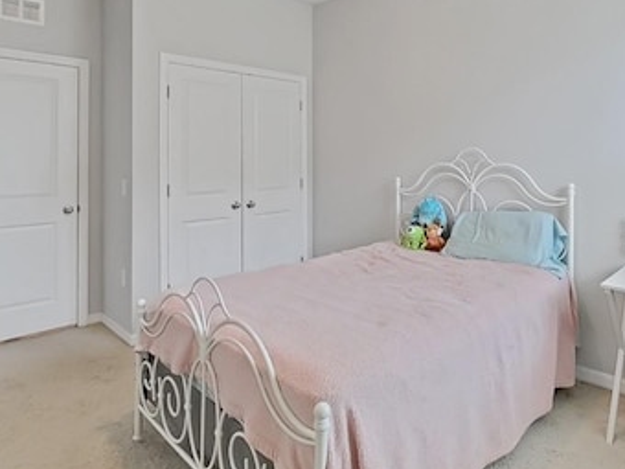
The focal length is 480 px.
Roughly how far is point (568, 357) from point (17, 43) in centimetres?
410

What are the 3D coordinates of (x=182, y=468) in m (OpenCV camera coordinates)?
(-0.50, 0.93, 2.28)

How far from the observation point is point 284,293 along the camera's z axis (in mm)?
2285

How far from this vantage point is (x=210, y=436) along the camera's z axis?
2119 mm

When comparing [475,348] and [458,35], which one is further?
[458,35]

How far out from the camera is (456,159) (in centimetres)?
320

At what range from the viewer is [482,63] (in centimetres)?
294

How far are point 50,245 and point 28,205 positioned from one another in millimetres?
333

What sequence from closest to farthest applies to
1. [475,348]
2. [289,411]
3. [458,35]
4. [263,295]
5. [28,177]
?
[289,411] → [475,348] → [263,295] → [458,35] → [28,177]

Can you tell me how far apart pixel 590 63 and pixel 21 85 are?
12.5 ft

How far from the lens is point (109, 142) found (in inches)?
152

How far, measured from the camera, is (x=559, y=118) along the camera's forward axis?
2594 mm

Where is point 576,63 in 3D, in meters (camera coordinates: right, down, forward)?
(1.54, -0.99, 2.47)

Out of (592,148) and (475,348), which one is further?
(592,148)

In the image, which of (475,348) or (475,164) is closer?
(475,348)

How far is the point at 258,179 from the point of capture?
418cm

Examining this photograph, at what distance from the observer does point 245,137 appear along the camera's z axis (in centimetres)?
404

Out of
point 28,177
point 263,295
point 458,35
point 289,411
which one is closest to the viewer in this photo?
point 289,411

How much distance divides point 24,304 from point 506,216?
11.1 ft

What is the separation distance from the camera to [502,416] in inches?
77.2

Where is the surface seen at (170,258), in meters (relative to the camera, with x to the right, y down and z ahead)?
(-1.00, 0.13, 3.77)

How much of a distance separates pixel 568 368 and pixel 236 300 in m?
1.74

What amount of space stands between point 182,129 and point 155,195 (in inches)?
20.9
